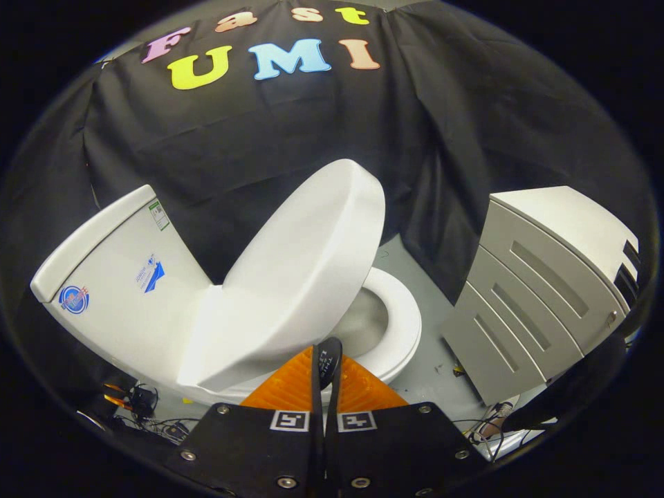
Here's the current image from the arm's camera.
the spot at (499, 241) to the spot at (220, 162) straight line (cm): 105.7
the spot at (220, 162) depth (from camera) (cm): 86.6
the spot at (224, 173) depth value (cm): 89.7
depth order the spot at (169, 223) vs the spot at (499, 241) - farther: spot at (169, 223)
